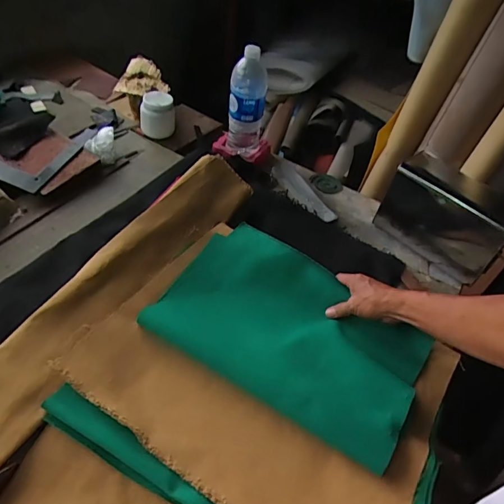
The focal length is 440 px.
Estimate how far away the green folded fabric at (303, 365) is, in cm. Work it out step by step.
Endpoints: (185, 267), (408, 408)
Physical span ≈ 41.0 cm
Span in the image = √((408 - 185)² + (408 - 267)²) = 264 px
Distance from the camera = focal length × physical span / span in the image = 440 × 41.0 / 264 = 68.3 cm
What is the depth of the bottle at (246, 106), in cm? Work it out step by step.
Endpoints: (249, 44), (243, 156)
Physical span ≈ 24.4 cm
Span in the image = √((249 - 243)² + (156 - 44)²) = 112 px
Distance from the camera = focal length × physical span / span in the image = 440 × 24.4 / 112 = 95.9 cm
